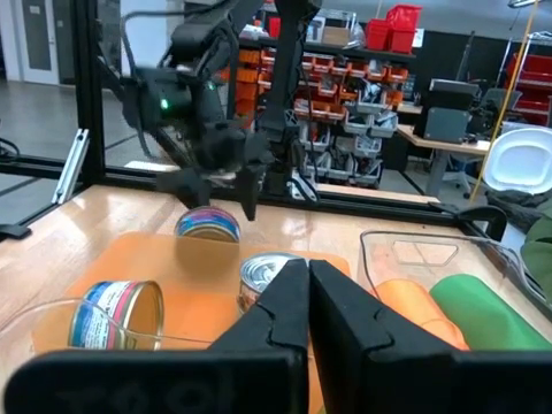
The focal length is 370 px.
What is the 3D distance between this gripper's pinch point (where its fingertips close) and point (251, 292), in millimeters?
265

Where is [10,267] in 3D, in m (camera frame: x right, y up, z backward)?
(-0.309, -0.070, -0.421)

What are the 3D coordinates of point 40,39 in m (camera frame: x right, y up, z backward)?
(-2.325, 1.655, -3.579)

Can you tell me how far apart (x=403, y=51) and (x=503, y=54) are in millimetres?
2248

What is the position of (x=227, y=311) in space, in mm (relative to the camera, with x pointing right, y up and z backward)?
(-54, -115, -408)

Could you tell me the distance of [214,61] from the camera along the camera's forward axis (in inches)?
19.00

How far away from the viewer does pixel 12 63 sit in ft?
11.841

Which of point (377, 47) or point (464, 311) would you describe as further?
point (377, 47)

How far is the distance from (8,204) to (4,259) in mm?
1878

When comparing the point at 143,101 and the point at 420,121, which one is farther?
the point at 420,121

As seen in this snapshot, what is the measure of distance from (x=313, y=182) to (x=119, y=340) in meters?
0.571

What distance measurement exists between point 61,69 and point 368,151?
10.648ft

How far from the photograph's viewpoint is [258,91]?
2.215 metres

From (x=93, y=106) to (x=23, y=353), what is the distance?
1.476ft

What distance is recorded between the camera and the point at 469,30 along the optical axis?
11.637ft

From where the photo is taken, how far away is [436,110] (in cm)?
206.9

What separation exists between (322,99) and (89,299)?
2009 millimetres

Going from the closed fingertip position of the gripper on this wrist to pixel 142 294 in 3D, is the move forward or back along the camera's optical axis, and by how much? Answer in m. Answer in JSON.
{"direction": "forward", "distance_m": 0.218}

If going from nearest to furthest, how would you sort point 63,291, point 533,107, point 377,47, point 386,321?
point 386,321 < point 63,291 < point 377,47 < point 533,107

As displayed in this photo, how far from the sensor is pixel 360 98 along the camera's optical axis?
2.040 metres

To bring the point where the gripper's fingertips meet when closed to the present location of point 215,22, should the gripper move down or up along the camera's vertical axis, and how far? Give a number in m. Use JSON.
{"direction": "up", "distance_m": 0.263}

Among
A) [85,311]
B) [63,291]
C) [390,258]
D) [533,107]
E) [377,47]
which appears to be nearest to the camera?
[85,311]

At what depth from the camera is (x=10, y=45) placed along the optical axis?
356.0 centimetres

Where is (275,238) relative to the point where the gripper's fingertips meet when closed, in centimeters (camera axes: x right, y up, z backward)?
(-0.8, -3.3, -50.3)

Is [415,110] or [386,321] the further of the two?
[415,110]

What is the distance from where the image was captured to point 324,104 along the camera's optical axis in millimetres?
2154

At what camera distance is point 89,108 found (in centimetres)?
63.2
